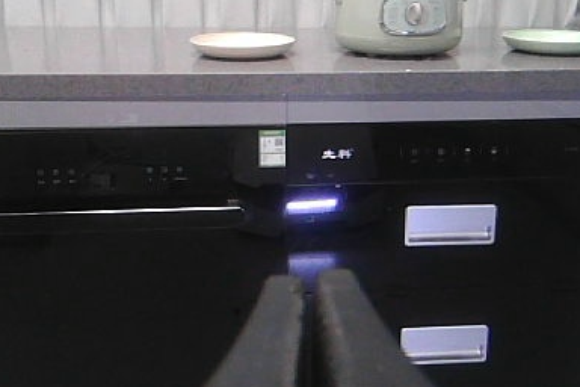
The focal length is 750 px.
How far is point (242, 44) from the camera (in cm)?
141.3
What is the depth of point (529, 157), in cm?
130.1
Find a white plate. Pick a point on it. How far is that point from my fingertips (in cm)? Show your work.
Where the fingertips would meet: pixel (309, 318), depth: about 12.0 cm
White plate: pixel (237, 46), depth: about 136.8 cm
Forward = object depth - fingertip depth = 136.8 - 12.0 = 124.8 cm
Right of the fingertips: about -12.9 cm
Down from the fingertips: about -18.7 cm
Distance = sqrt(forward^2 + right^2 + down^2) = sqrt(124.8^2 + (-12.9)^2 + (-18.7)^2) = 126.9 cm
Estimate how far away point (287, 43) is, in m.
1.345
